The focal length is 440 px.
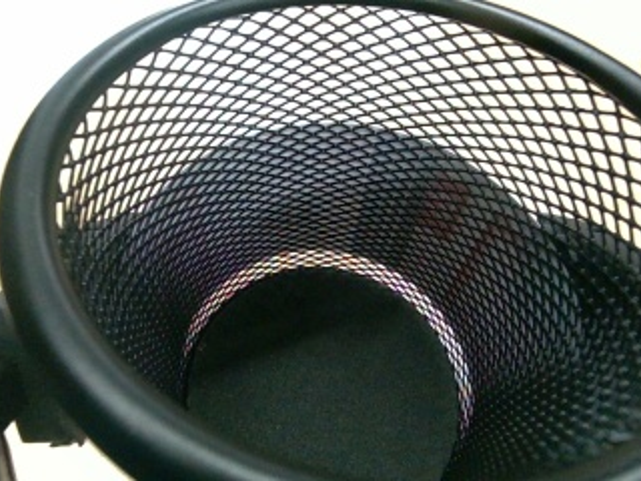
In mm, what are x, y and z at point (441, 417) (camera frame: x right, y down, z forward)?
(40, 59, 146)

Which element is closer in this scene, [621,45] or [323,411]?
[323,411]

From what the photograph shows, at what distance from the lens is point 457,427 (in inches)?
5.63

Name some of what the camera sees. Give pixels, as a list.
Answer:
- pen cup (367,201)

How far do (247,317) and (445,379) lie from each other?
0.076 meters

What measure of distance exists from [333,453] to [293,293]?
0.201 ft

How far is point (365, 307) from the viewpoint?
0.561ft

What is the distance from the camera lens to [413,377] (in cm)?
15.6

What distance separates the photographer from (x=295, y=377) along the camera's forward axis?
151 mm

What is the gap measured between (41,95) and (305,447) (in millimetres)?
256

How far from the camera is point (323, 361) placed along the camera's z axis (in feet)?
0.517

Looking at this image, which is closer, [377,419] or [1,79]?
[377,419]

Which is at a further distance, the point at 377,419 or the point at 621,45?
the point at 621,45

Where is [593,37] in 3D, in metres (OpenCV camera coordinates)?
(0.218, -0.162, 0.349)

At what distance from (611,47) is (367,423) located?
0.359 metres

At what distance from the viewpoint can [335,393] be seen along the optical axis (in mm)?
148

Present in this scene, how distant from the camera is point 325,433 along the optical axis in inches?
5.39

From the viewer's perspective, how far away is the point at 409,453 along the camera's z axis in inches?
5.32
